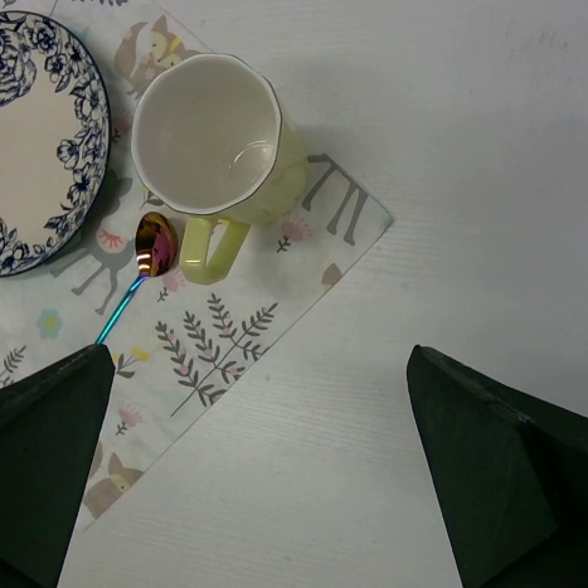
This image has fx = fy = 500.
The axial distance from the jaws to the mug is 19.0 cm.
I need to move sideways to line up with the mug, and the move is 2.5 cm to the left.
